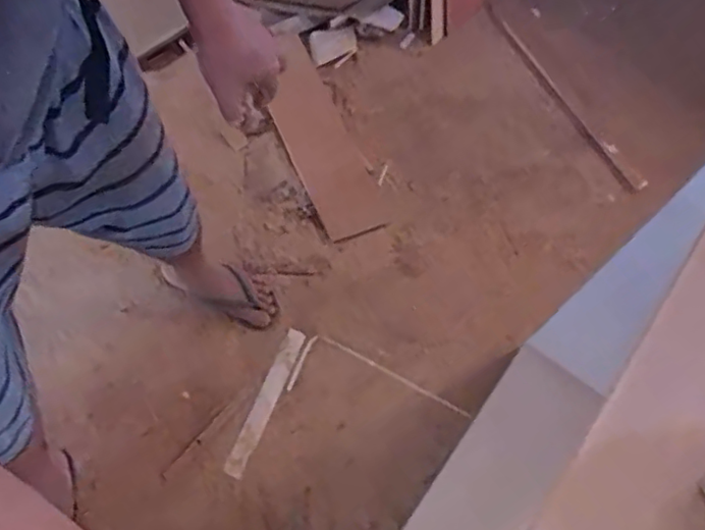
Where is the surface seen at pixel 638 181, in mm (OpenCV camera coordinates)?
(731, -212, 1582)

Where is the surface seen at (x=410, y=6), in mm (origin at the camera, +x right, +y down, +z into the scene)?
(149, -668, 1601)

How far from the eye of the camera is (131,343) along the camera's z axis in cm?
124.9

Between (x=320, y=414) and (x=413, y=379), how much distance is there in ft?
0.686

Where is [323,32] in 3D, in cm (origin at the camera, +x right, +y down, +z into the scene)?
(-7.5, -59.8, 159.0)

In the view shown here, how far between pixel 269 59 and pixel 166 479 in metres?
0.842

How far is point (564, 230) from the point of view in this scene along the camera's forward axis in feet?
4.907

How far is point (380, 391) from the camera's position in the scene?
1.281 metres

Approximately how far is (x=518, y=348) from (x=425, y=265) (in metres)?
0.275

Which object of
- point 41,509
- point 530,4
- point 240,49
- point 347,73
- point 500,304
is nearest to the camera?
point 41,509

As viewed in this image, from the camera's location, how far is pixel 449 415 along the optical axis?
51.33 inches

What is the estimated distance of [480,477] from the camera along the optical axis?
49.45 inches

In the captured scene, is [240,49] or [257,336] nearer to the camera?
[240,49]

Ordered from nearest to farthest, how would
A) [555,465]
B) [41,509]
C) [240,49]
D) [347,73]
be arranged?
[41,509]
[240,49]
[555,465]
[347,73]

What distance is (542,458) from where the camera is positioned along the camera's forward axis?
1.238 m

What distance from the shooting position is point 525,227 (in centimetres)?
148.3

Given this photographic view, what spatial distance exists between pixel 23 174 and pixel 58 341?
0.690 m

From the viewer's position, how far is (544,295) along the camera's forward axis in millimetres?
1416

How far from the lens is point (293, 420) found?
1.237 metres

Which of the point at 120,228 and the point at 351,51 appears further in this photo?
the point at 351,51

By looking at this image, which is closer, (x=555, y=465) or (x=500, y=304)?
(x=555, y=465)

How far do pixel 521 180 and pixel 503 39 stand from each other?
48.2 centimetres

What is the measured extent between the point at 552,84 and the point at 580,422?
37.20 inches
